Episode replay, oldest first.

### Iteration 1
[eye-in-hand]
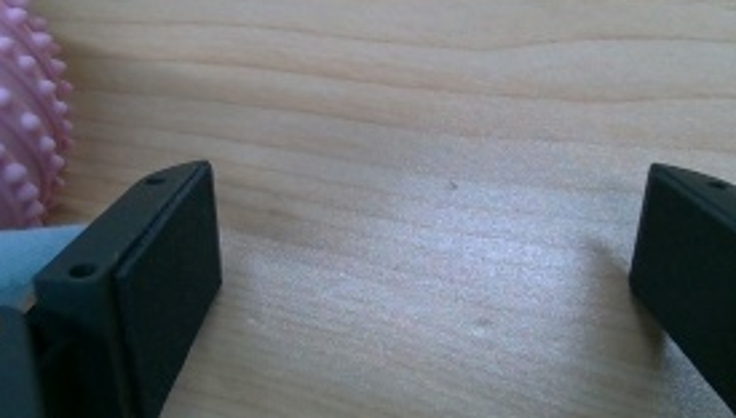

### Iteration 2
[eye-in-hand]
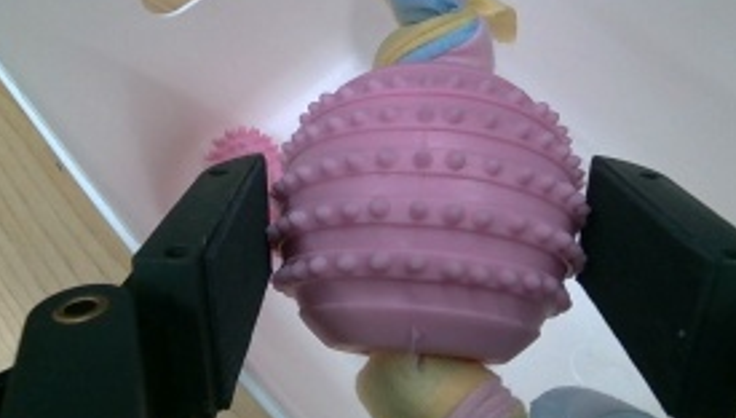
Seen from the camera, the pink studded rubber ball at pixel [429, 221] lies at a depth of 8.0 centimetres.
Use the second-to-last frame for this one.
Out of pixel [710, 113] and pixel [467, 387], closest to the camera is pixel [467, 387].
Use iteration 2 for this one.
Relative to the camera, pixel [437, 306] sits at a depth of 8.0 centimetres.
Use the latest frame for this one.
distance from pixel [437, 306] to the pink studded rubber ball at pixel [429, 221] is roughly 1.2 centimetres
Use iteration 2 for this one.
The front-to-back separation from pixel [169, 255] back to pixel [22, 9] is 8.2 centimetres.
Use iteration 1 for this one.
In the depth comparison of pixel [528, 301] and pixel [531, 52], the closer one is pixel [528, 301].
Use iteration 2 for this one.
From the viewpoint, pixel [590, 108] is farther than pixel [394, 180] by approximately 17.8 centimetres.
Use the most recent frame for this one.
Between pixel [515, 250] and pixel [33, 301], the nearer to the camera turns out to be pixel [515, 250].
